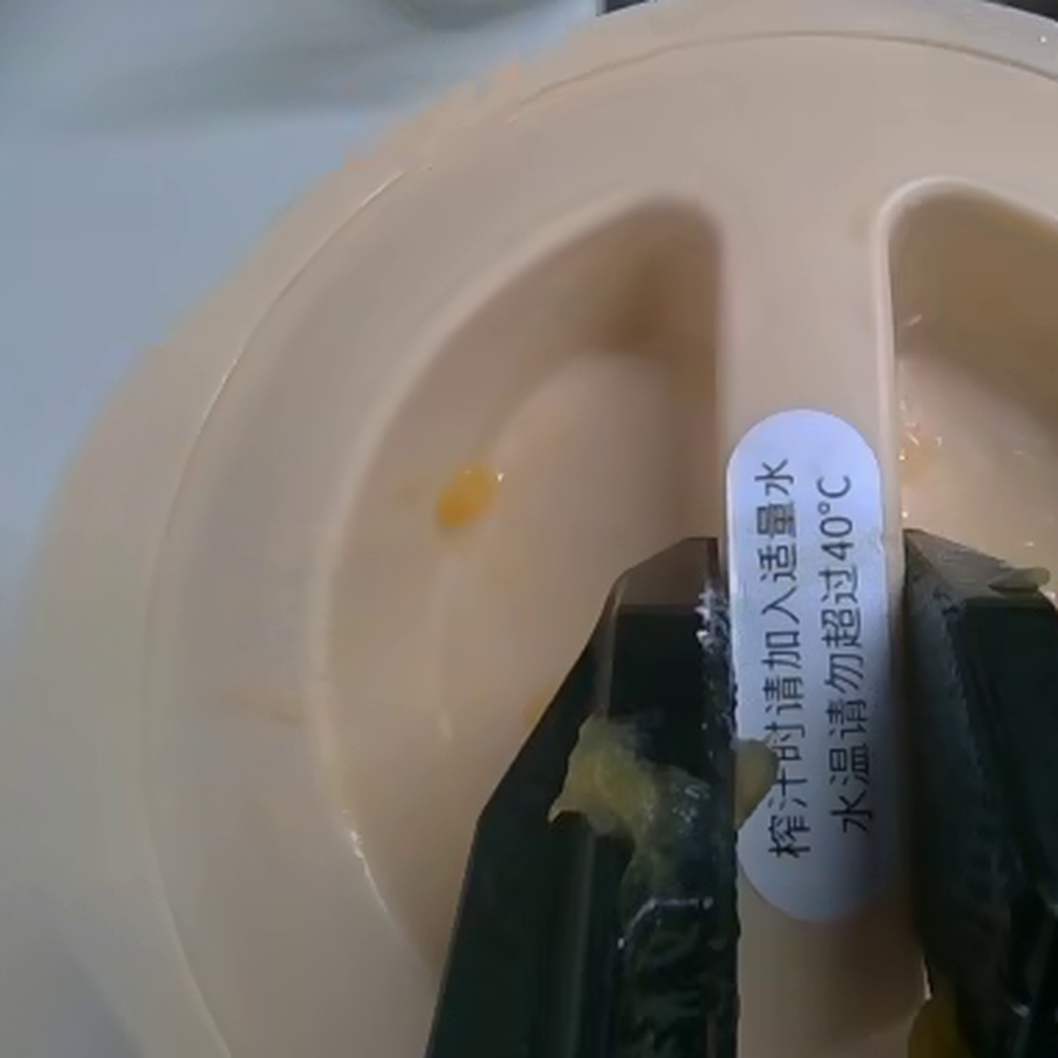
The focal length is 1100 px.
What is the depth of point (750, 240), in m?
0.10
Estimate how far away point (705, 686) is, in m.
0.07
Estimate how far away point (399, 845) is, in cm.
9.6
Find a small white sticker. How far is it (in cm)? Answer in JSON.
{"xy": [819, 845], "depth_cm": 8.4}
